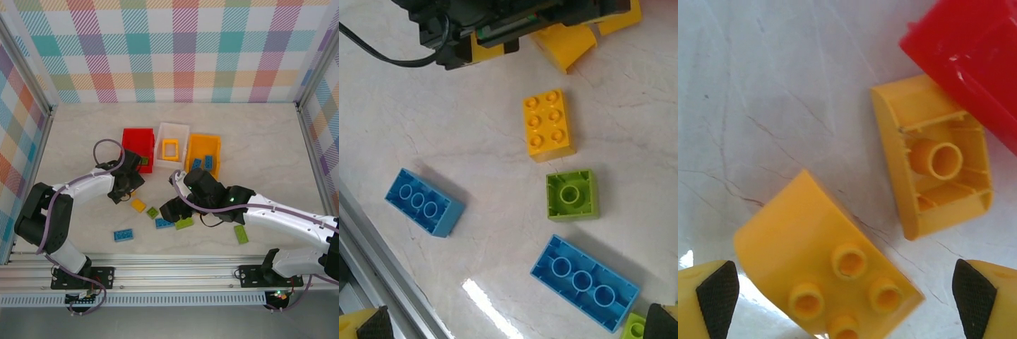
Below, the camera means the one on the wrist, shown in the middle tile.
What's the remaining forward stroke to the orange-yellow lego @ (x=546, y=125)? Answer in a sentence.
The fingertips would come level with the orange-yellow lego @ (x=546, y=125) after a forward move of 19.1 cm.

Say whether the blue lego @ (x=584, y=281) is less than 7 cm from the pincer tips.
no

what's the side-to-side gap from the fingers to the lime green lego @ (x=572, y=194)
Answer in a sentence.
The sideways correction needed to align the end effector with the lime green lego @ (x=572, y=194) is 4.0 cm right.

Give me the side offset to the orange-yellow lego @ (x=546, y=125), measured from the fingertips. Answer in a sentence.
The sideways correction needed to align the end effector with the orange-yellow lego @ (x=546, y=125) is 2.3 cm right.

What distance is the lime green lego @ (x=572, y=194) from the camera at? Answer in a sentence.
In this image, the depth of the lime green lego @ (x=572, y=194) is roughly 24.7 cm.

